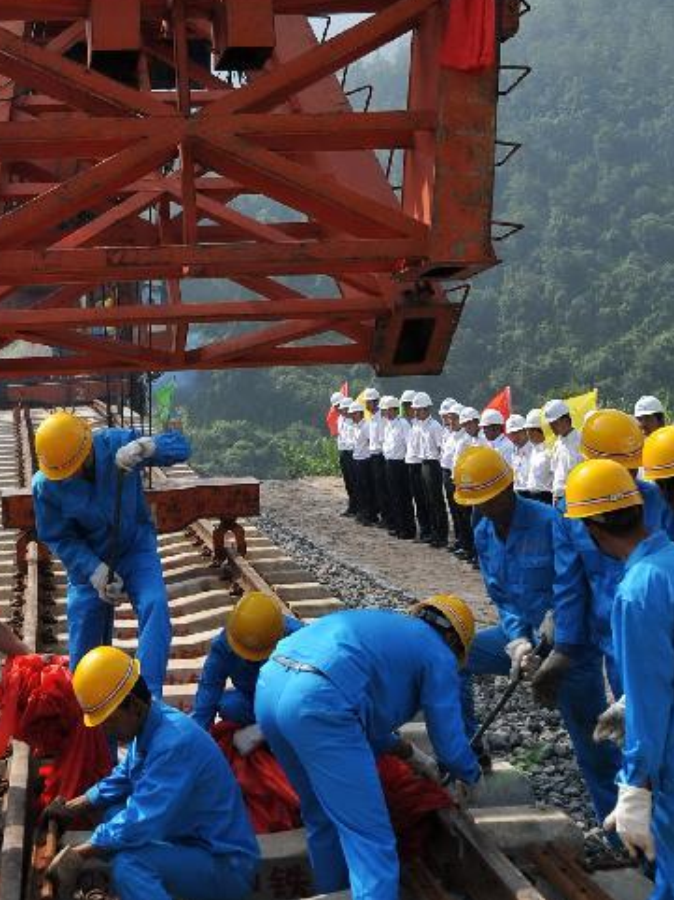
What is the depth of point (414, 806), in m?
4.00
